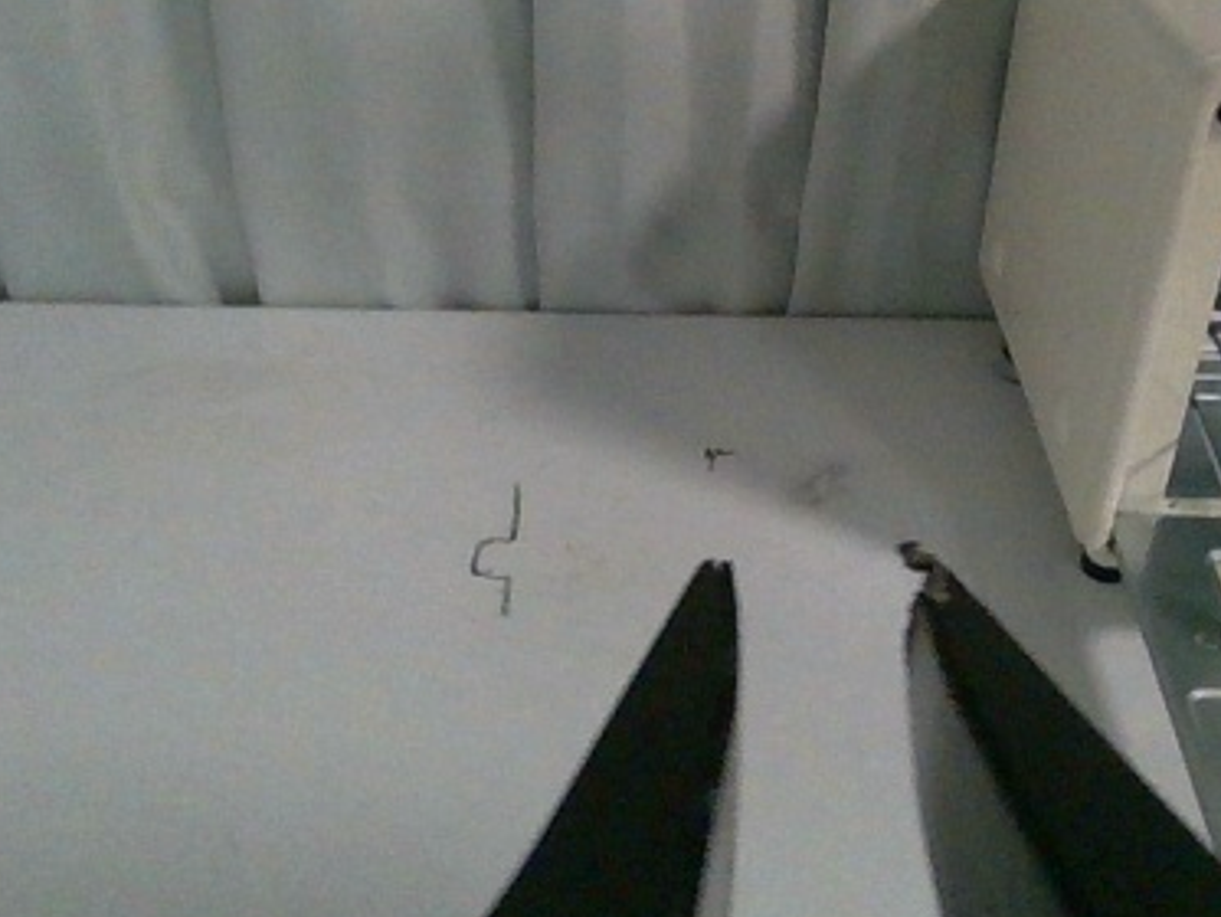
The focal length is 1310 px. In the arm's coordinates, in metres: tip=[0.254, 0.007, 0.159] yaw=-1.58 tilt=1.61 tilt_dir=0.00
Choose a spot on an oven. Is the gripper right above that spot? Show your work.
Oven: at (1108, 217)
Going straight down, the gripper lands: below the picture
Error right in the picture ≈ 0.131 m
Error up in the picture ≈ 0.300 m
Picture right, in the arm's axes = (cos(yaw), sin(yaw)) = (cos(-1.58), sin(-1.58)) = (-0.009, -1.000)
Picture up, in the arm's axes = (-sin(yaw), cos(yaw)) = (1.000, -0.009)
Move = error right · picture right + error up · picture up = 0.131 · (-0.009, -1.000) + 0.300 · (1.000, -0.009) = (0.299, -0.134) m
New position = tip + move = (0.254, 0.007) + (0.299, -0.134) = (0.553, -0.127) m
Distance to move = √(0.299² + (-0.134)²) = 0.328 m
Lined up (within 0.02 m)? 0.328 ≥ 0.02, so no
